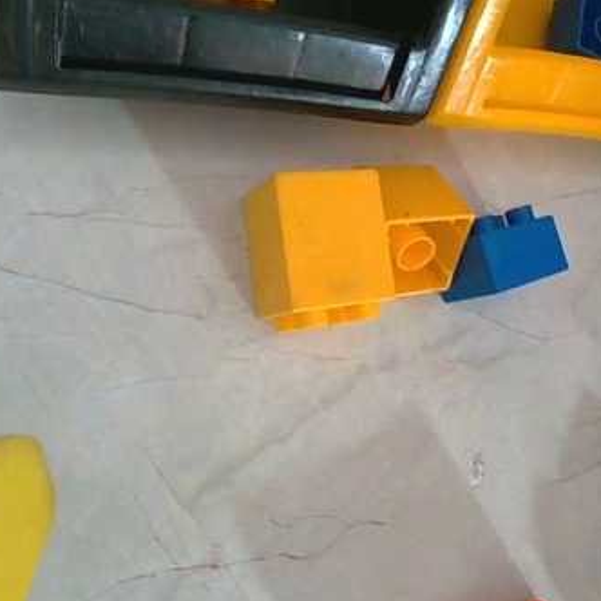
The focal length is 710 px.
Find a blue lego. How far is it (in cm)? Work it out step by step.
Location: (509, 254)
Edge pixels: (457, 264), (558, 234)
Size in pixels = sqrt((558 - 457)**2 + (264 - 234)**2) = 105 px
True size ~ 3.5 cm
Distance from the camera = focal length * true size / size in pixels = 710 * 3.5 / 105 = 23.7 cm
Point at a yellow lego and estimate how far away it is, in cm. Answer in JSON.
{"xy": [346, 241], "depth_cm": 19.8}
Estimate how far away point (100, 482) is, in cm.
18.5
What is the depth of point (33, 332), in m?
0.185
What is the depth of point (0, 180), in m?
0.189
